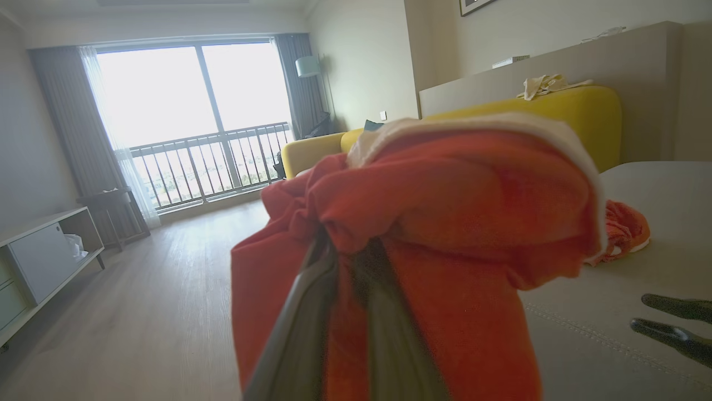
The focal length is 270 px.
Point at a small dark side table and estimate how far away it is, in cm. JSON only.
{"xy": [108, 200], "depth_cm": 223.8}
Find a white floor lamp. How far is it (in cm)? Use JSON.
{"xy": [307, 65], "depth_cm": 322.6}
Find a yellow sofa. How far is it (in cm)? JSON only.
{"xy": [584, 111], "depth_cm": 104.4}
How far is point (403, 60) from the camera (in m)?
2.218
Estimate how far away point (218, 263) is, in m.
1.659
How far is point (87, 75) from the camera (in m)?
2.297
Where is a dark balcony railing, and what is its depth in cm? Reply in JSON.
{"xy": [211, 161], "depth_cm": 316.3}
